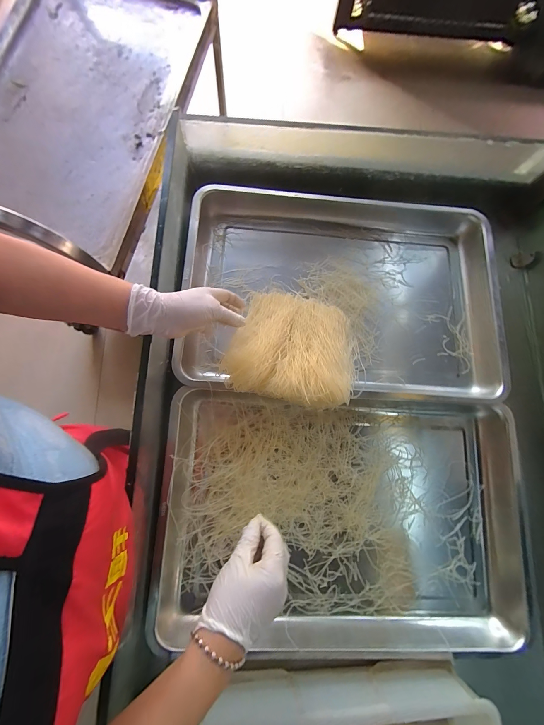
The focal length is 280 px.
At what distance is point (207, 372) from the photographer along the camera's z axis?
51.5 centimetres

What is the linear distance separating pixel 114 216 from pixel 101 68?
0.41 meters

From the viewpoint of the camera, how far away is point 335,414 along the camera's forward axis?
1.700 ft

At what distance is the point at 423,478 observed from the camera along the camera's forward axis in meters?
0.51

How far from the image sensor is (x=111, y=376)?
4.222 ft

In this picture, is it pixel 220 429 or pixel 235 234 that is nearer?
pixel 220 429

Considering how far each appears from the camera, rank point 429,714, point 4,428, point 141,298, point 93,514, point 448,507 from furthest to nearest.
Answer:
1. point 448,507
2. point 429,714
3. point 141,298
4. point 93,514
5. point 4,428

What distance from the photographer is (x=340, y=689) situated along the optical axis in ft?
1.33

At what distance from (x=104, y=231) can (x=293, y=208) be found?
15.58 inches

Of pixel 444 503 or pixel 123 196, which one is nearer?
pixel 444 503

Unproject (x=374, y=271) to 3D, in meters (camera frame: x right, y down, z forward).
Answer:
(0.215, -0.190, 0.588)

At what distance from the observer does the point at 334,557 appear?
0.48 metres

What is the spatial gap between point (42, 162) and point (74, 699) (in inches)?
35.39

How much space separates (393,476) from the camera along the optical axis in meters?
0.51

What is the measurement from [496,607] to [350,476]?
0.32 m

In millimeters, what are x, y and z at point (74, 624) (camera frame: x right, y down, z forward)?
(-134, 178, 192)

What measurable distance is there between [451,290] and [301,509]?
1.725 ft

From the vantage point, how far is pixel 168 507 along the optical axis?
0.43 m

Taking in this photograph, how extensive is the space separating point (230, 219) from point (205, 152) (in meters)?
0.12

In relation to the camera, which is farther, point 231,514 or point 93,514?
point 231,514

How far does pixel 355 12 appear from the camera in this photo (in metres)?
1.60

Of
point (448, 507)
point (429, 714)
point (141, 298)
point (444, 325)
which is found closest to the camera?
point (141, 298)

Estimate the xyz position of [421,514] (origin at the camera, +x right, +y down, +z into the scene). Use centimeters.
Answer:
(26.6, 27.2, 50.2)
